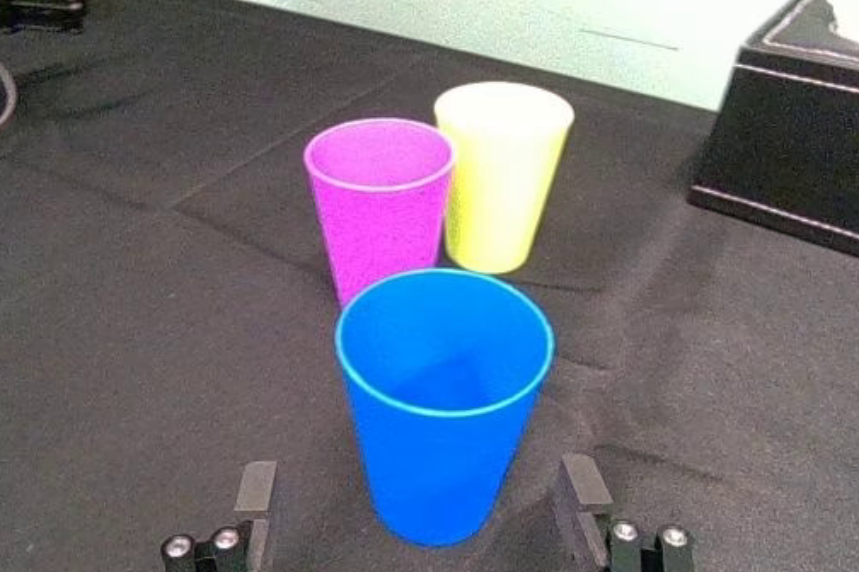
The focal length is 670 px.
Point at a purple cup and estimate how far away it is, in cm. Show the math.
Pixel: (380, 206)
Endpoints: (319, 220), (448, 187)
Span in pixels = √((448 - 319)² + (220 - 187)²) = 133 px
Real span ≈ 5.7 cm
Distance = focal length · real span / span in pixels = 670 · 5.7 / 133 = 28.7 cm
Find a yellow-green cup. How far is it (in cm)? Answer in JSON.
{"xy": [503, 172], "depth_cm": 30.5}
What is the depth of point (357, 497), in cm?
25.1
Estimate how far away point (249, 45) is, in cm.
62.3
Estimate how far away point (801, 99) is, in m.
0.338
